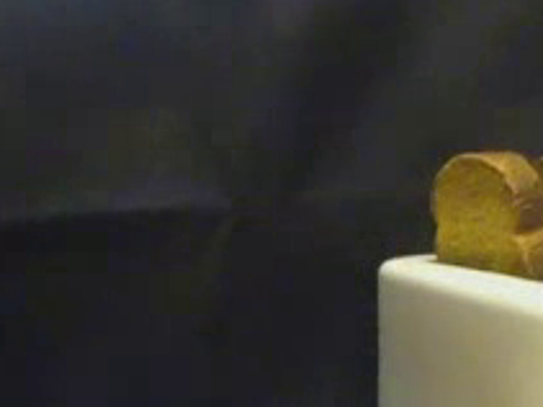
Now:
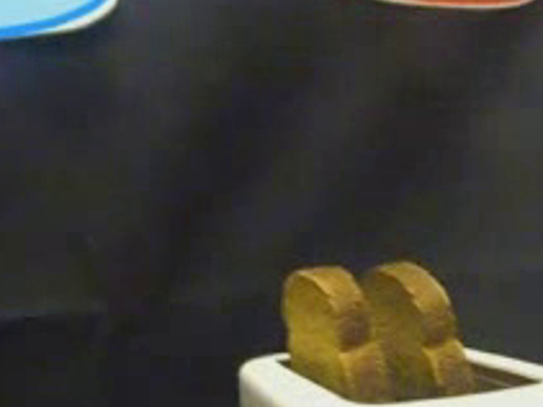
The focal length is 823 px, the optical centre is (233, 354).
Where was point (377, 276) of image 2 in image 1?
out of view
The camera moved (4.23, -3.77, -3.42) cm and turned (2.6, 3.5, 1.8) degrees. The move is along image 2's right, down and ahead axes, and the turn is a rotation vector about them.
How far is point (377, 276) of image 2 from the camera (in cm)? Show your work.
Match in image 1: out of view, so can't triangulate
Depth ~ 37.1 cm
